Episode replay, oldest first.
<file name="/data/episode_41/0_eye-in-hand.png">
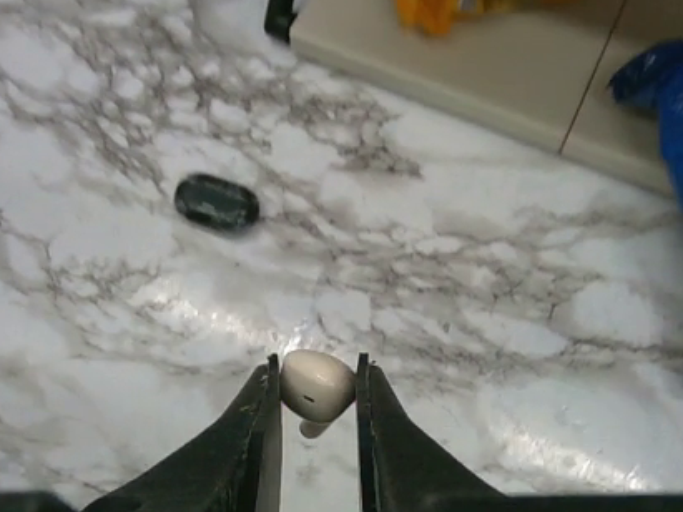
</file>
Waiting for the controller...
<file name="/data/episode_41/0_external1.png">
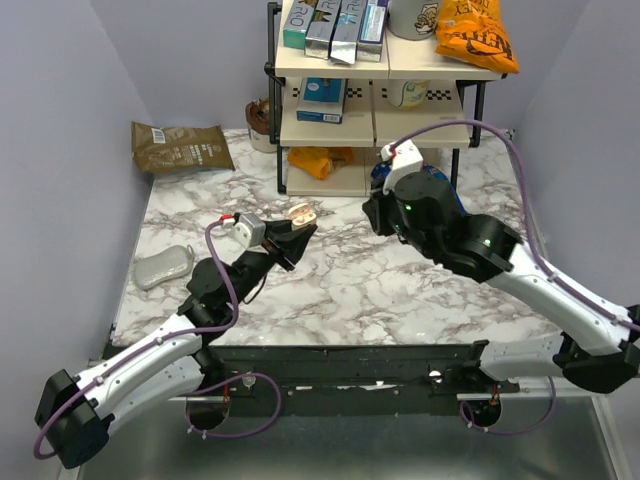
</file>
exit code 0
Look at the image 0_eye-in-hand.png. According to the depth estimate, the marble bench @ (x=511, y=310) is forty-seven centimetres from the camera.
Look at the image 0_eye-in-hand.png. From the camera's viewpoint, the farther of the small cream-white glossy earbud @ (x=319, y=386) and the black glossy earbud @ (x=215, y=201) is the black glossy earbud.
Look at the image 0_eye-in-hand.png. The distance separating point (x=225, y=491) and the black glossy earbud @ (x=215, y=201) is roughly forty-two centimetres.
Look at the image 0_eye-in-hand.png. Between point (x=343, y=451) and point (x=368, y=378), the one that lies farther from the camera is point (x=343, y=451).
